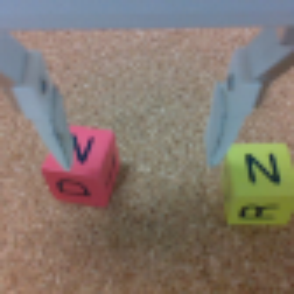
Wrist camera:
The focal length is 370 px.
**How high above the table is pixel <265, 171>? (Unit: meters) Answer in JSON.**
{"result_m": 0.036}

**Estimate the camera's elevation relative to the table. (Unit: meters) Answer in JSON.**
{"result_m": 0.206}

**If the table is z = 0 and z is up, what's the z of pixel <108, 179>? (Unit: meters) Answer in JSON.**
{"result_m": 0.018}

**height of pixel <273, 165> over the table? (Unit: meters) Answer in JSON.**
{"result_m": 0.036}

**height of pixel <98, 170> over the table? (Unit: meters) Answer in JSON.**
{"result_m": 0.036}

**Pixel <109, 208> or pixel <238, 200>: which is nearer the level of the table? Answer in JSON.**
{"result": "pixel <109, 208>"}

